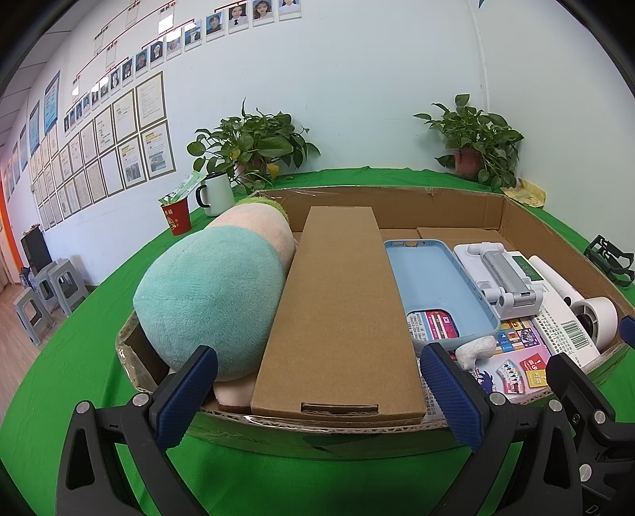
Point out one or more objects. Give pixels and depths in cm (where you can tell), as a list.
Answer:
- light-blue phone case (433, 286): 18.5 cm
- red cup (177, 214): 46.7 cm
- white handheld fan (591, 318)
- long brown carton (341, 306): 14.0 cm
- white mug (216, 195): 53.9 cm
- white folding stand (504, 278): 16.0 cm

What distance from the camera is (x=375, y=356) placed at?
109mm

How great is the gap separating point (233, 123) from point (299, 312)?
3.150 ft

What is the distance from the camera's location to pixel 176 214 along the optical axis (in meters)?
0.465

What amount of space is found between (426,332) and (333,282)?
0.236 feet

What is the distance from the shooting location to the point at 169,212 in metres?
0.452

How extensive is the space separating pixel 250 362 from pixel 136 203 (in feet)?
5.027

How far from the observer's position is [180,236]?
49.1 cm

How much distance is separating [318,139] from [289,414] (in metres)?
1.067

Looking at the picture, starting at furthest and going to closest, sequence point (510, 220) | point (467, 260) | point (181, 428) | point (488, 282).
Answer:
1. point (510, 220)
2. point (467, 260)
3. point (488, 282)
4. point (181, 428)

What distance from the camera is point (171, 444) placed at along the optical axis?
0.181 ft

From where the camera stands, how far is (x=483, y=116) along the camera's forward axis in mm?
626

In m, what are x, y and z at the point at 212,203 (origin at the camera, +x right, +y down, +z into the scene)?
(-0.255, -0.173, 0.546)

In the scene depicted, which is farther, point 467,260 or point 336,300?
point 467,260

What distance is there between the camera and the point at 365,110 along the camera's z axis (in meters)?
0.851

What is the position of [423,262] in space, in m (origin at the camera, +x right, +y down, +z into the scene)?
(0.103, -0.011, 0.218)

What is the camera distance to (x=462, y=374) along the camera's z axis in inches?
2.94

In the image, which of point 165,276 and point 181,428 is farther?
point 165,276
